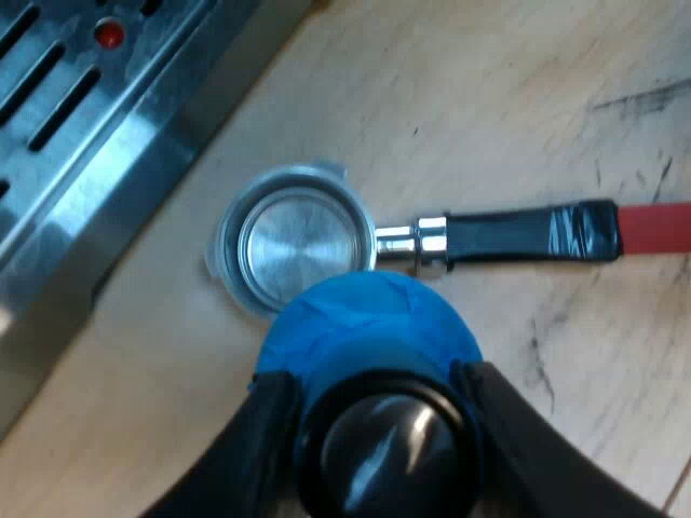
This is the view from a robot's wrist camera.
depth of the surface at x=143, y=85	23 cm
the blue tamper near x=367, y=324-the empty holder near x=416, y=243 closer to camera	the blue tamper
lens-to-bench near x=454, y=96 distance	30 cm
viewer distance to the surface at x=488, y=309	28 cm
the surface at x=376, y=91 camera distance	30 cm
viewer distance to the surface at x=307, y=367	12 cm
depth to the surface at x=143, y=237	28 cm
